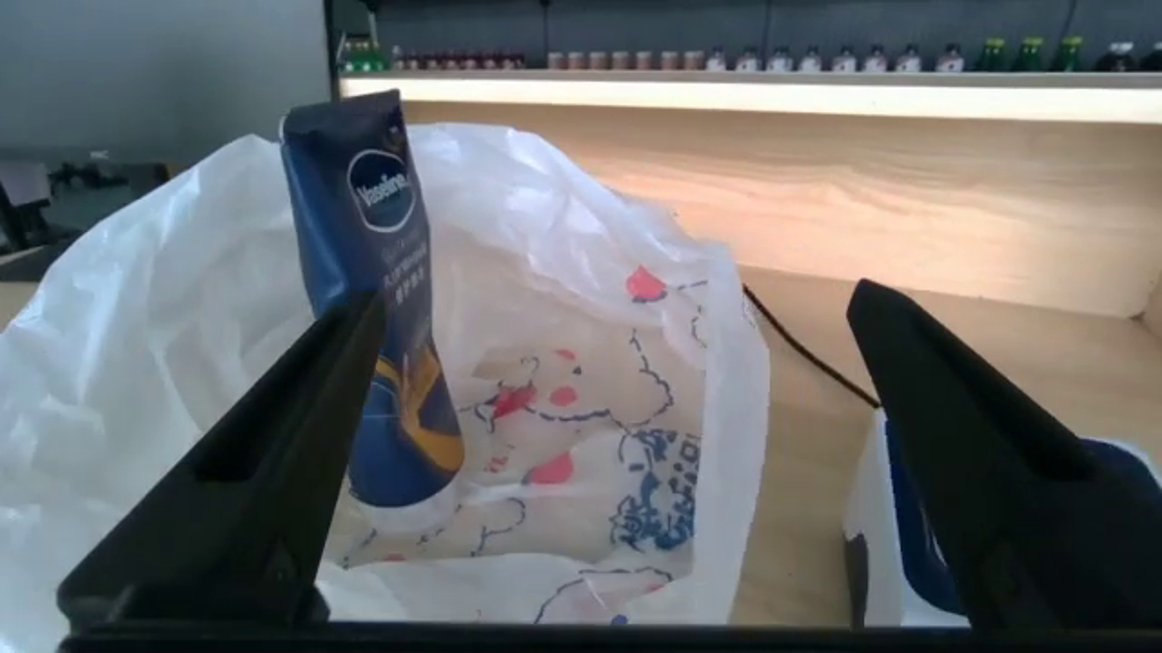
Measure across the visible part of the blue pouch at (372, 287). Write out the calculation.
Real size ≈ 16.6 cm
Opposite edges: (340, 102), (410, 504)
Size in the image = √((410 - 340)² + (504 - 102)²) = 408 px
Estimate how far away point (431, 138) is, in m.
0.30
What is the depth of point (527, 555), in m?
0.26
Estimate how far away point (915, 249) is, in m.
0.50
